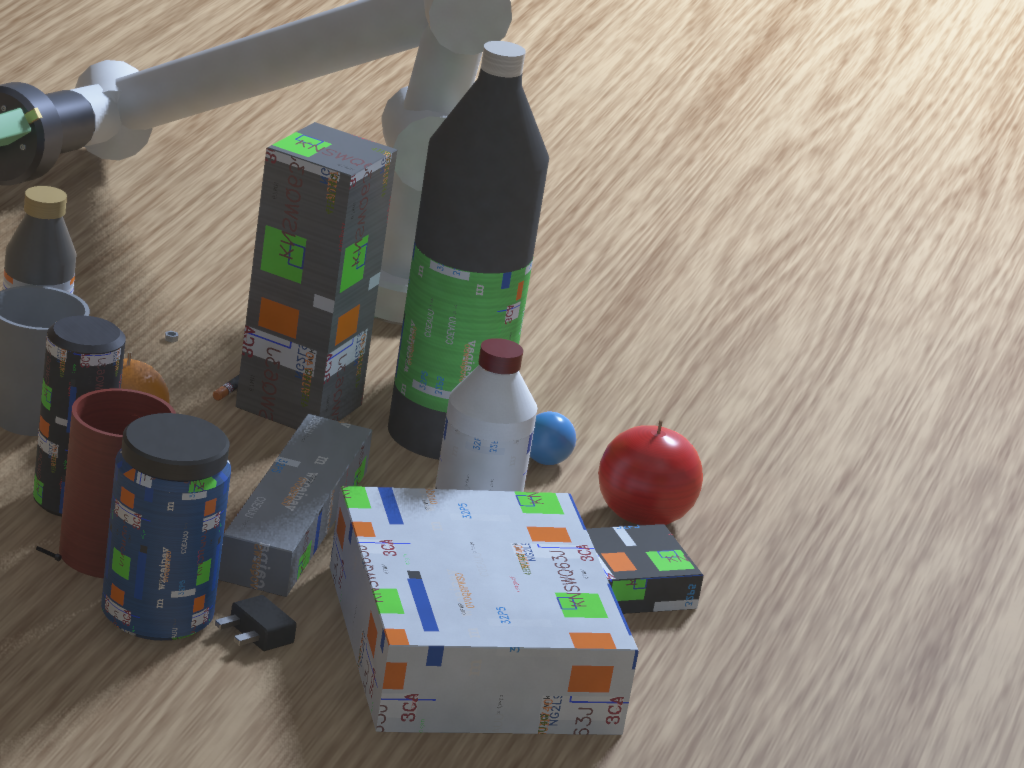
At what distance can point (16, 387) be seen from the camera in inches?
85.78

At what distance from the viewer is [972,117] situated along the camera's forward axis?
10.138 ft

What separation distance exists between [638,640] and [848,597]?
0.182 meters

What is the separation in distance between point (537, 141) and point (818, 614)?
0.391m

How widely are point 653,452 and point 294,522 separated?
275 mm

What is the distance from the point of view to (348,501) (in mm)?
2048

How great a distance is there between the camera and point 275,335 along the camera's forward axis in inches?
88.46

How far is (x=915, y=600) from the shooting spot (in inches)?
85.61

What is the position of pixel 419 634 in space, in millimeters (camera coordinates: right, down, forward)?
(-58, 157, 1908)

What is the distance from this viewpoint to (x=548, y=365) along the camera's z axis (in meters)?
2.430

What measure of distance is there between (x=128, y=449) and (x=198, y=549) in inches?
3.14

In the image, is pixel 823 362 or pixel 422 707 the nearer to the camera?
pixel 422 707

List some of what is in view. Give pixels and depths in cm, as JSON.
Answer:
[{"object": "box", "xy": [647, 568], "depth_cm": 210.1}]

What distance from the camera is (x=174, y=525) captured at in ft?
6.346

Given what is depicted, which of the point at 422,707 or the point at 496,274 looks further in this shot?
the point at 496,274

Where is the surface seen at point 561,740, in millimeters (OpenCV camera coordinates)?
(32, 227, 1943)

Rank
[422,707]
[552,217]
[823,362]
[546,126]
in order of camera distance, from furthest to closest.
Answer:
1. [546,126]
2. [552,217]
3. [823,362]
4. [422,707]

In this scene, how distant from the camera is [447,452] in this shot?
7.011ft
